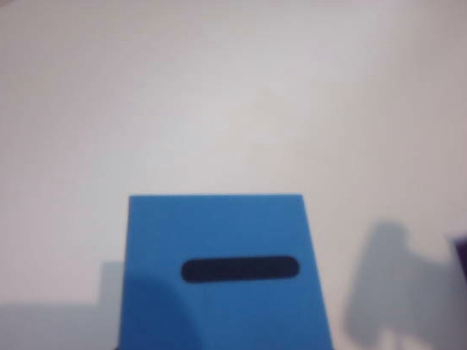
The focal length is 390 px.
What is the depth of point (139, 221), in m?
0.103
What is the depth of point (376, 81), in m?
0.317
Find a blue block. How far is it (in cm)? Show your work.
Location: (224, 316)
Endpoints: (122, 302), (321, 297)
Size in pixels = sqrt((321 - 122)^2 + (302 - 297)^2) = 199 px
Actual size ≈ 4.9 cm
Distance from the camera = focal length * actual size / size in pixels = 390 * 4.9 / 199 = 9.6 cm
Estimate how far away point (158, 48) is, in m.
0.290
